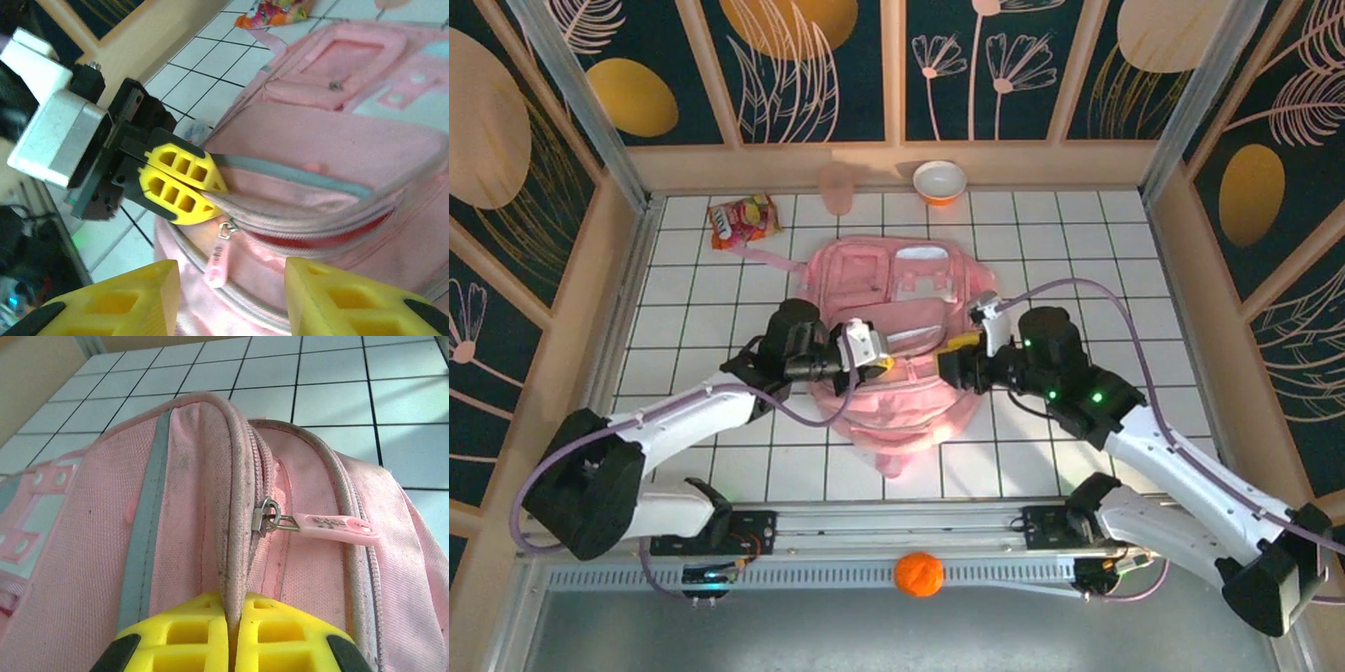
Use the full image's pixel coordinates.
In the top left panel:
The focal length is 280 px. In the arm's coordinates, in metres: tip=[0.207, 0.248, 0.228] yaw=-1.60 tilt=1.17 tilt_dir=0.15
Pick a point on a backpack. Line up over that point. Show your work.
Backpack: pixel (336, 132)
Where the gripper would land: (287, 317)
Gap right in the image ≈ 0.056 m
Gap up in the image ≈ 0.135 m
Image right, in the arm's axes = (cos(yaw), sin(yaw)) = (cos(-1.60), sin(-1.60)) = (-0.029, -1.000)
Image up, in the arm's axes = (-sin(yaw), cos(yaw)) = (1.000, -0.029)
Move = gap right * image right + gap up * image up = 0.056 * (-0.029, -1.000) + 0.135 * (1.000, -0.029) = (0.133, -0.060) m
Goal = tip + move = (0.207, 0.248) + (0.133, -0.060) = (0.340, 0.188) m
Length of the move = sqrt(0.133^2 + (-0.060)^2) = 0.146 m
Lined up to begin with (within 0.02 m)? 0.146 >= 0.02, so no
